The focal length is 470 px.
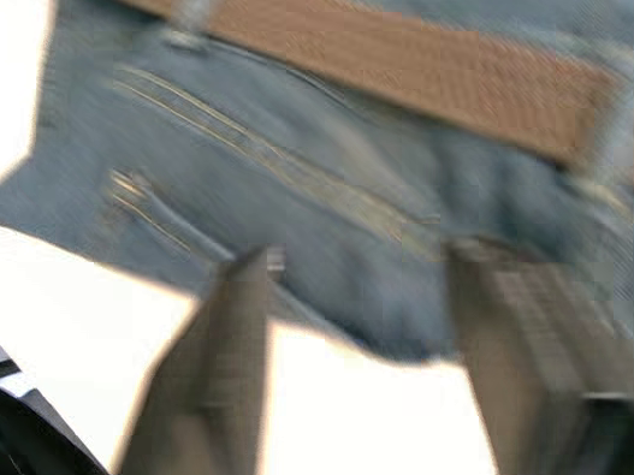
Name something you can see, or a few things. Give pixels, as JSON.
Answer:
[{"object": "belt", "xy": [421, 75]}]

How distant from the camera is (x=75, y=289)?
0.194 metres

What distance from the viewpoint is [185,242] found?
161 millimetres

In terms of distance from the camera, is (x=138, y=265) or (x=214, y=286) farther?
(x=138, y=265)

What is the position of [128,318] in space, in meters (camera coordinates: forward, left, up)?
(0.186, 0.074, -0.032)

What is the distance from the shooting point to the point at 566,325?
0.061 meters

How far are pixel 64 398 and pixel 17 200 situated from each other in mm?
85

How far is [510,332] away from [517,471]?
0.020 meters

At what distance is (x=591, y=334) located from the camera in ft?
0.198

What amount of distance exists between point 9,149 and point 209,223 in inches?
5.14

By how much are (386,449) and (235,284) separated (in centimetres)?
11.1

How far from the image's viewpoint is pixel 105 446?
17.8 cm

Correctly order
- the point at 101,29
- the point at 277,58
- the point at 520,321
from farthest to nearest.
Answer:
the point at 101,29, the point at 277,58, the point at 520,321

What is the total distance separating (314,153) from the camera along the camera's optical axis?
0.464 feet

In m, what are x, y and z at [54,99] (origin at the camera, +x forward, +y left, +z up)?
(0.211, 0.117, 0.062)

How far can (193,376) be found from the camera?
0.064 meters

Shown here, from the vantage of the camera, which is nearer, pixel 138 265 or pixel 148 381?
pixel 148 381

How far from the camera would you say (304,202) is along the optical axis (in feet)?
0.455
